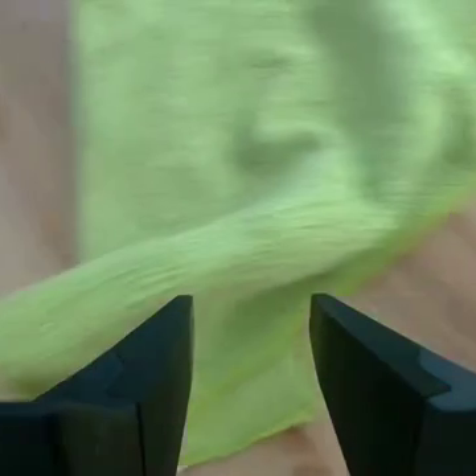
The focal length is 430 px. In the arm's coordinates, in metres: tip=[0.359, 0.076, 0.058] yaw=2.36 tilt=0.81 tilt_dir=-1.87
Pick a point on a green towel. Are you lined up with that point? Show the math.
Green towel: pixel (298, 123)
Where the gripper would land if lowered straight down: (317, 339)
Error right in the picture ≈ 0.000 m
Error up in the picture ≈ 0.093 m
Picture right, in the arm's axes = (cos(yaw), sin(yaw)) = (cos(2.36), sin(2.36)) = (-0.710, 0.704)
Picture up, in the arm's axes = (-sin(yaw), cos(yaw)) = (-0.704, -0.710)
Move = error right × picture right + error up × picture up = 0.000 × (-0.710, 0.704) + 0.093 × (-0.704, -0.710) = (-0.065, -0.066) m
Target = tip + move = (0.359, 0.076) + (-0.065, -0.066) = (0.294, 0.010) m
Distance to move = √((-0.065)² + (-0.066)²) = 0.093 m
Lined up (within 0.02 m)? 0.093 ≥ 0.02, so no
